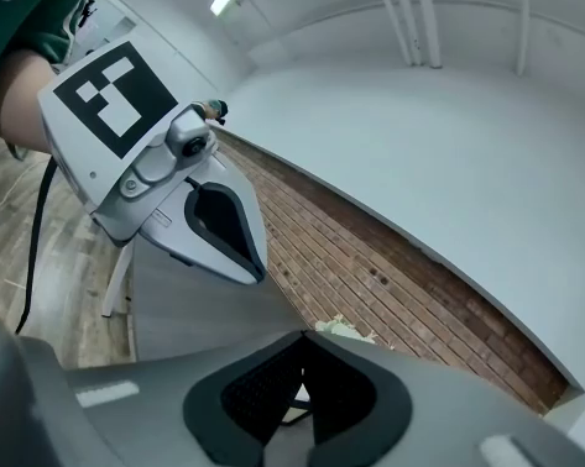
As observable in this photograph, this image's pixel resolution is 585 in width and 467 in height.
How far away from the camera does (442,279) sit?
67.8 centimetres

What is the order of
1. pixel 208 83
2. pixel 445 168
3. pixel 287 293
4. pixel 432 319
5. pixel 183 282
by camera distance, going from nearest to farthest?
1. pixel 183 282
2. pixel 432 319
3. pixel 445 168
4. pixel 287 293
5. pixel 208 83

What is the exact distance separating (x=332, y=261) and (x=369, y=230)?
269 millimetres

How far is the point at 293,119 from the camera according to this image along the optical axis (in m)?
1.596

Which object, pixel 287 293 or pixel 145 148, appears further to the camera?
pixel 287 293

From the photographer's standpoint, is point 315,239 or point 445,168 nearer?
point 445,168

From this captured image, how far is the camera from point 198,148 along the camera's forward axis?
4.38 inches

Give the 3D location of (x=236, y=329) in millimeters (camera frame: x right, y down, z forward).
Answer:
(-190, 318, 574)

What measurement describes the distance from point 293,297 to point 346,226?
20.49 inches

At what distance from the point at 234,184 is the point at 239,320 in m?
0.606

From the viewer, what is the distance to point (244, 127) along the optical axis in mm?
2161

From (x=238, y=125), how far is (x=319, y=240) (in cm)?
212.1

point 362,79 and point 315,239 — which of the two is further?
point 362,79

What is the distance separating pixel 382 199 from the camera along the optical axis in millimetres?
850

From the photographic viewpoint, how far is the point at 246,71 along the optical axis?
3.387m

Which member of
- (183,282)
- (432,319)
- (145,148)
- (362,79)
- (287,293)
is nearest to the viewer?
(145,148)

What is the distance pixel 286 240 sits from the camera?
1262mm

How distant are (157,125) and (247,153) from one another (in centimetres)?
220.1

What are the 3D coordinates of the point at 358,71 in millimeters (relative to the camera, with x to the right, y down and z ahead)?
(592, -1567, 1405)

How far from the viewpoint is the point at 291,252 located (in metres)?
1.203

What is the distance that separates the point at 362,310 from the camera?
2.725ft

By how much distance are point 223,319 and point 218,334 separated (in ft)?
0.234

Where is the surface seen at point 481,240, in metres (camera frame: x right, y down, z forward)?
(0.753, 0.020, 0.538)
